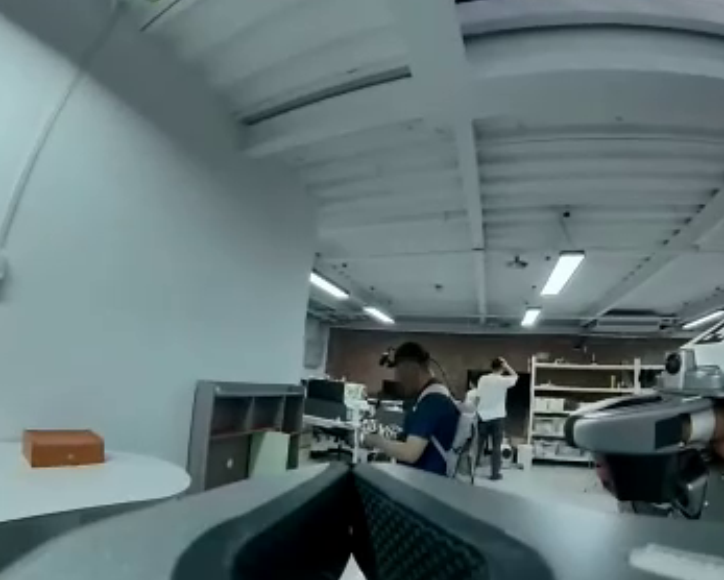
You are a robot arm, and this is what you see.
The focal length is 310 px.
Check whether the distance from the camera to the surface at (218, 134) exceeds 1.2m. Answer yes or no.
yes
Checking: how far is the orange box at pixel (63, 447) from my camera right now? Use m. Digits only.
0.65
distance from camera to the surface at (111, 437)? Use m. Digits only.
1.00
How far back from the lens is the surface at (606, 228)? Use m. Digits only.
2.60
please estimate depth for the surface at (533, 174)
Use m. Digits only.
2.12
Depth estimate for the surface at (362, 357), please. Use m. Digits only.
5.68
